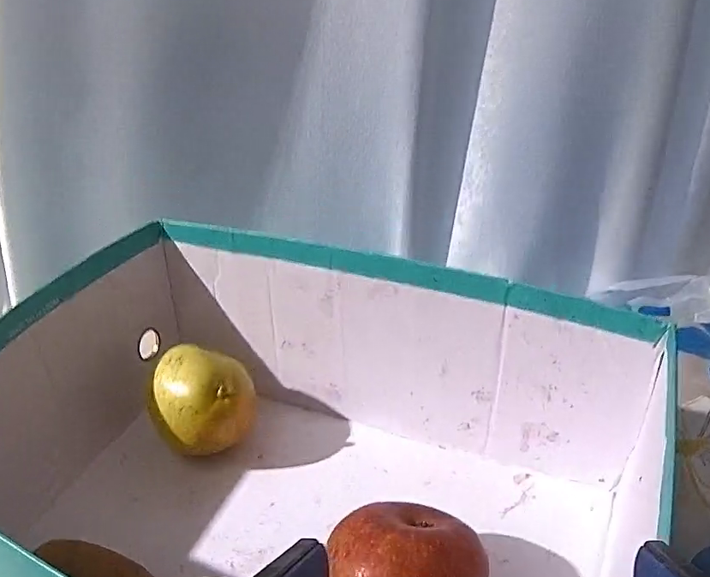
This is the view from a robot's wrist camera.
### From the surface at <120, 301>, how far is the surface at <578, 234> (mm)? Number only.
330

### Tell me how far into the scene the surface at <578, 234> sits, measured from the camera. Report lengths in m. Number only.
0.469

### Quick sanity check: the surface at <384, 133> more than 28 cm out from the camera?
yes

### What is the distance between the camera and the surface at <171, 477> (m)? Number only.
0.328

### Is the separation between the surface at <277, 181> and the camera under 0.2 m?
no

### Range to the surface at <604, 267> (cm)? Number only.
48.3

